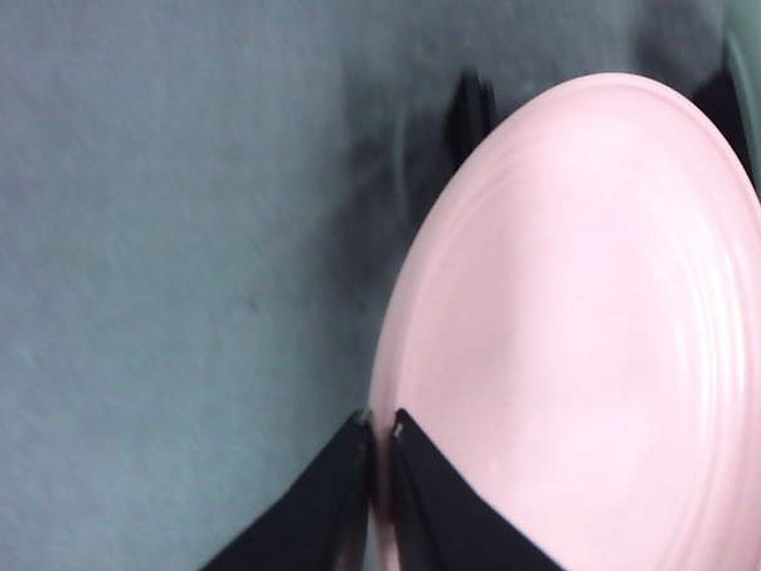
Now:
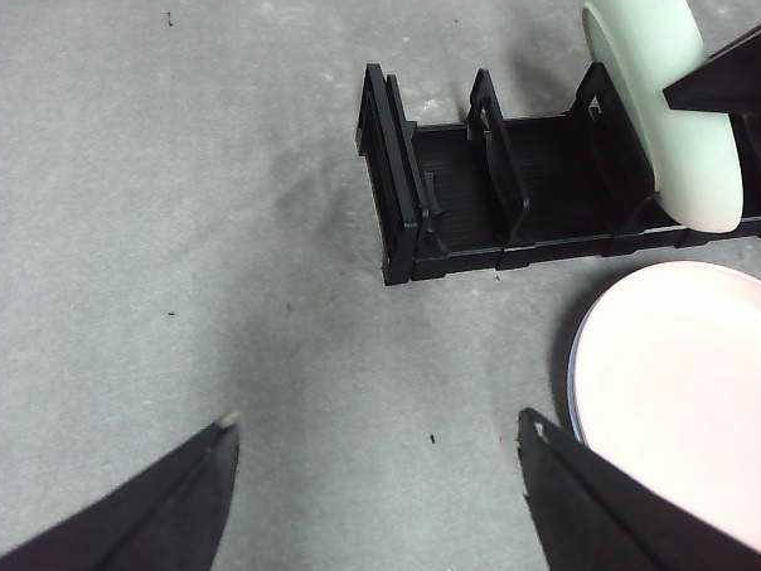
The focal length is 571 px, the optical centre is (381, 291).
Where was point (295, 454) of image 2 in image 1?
hidden
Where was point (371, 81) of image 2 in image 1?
[465, 93]
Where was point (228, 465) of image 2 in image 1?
on the gripper
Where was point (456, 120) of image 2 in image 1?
hidden
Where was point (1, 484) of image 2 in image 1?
[107, 454]
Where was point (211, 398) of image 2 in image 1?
[286, 392]
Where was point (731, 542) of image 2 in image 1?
on the gripper
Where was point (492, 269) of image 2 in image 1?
hidden
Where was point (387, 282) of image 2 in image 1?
hidden
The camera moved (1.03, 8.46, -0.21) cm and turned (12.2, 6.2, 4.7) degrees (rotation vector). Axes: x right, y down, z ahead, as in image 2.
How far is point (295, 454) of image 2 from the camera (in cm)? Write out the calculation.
In image 1: hidden, so can't triangulate
Estimated depth ≈ 33.8 cm
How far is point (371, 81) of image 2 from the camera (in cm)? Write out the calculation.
In image 1: (465, 93)
Lens distortion: small
With the camera's turn undone = (465, 93) rotated by (-12.2, -6.2, -4.7) degrees = (389, 219)
Parallax in y = 219 − 81 = 138 px
Pixels from centre = 219 − 291 = -72 px
Depth = (focal length × move down − pixels from centre × move ahead) / parallax = (571 × 8.46 − (-72) × (-0.21)) / 138 = (4830.66 − 15.12) / 138 = 4815.54 / 138 = 34.9 cm
